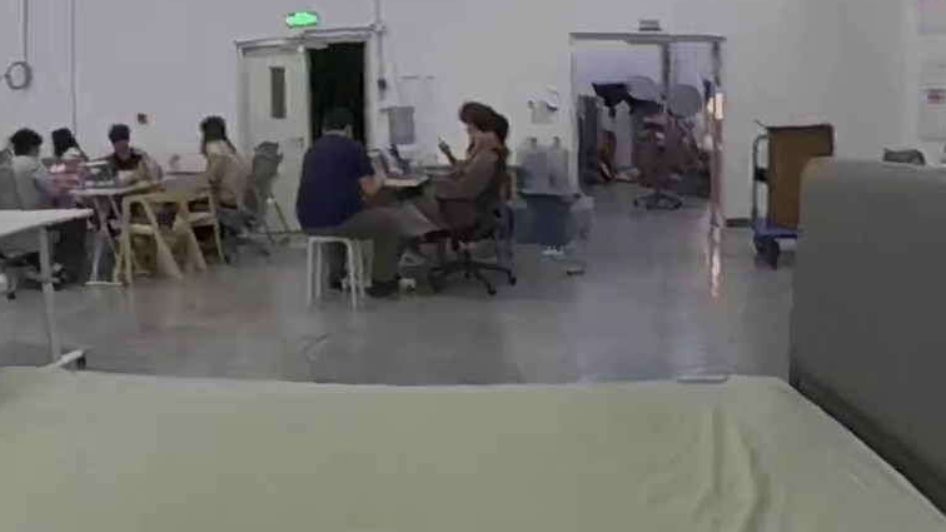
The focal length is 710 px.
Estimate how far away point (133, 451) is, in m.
1.23
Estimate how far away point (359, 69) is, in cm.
718.4
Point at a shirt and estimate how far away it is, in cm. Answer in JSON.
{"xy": [334, 163], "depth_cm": 420.2}
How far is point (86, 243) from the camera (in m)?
5.26
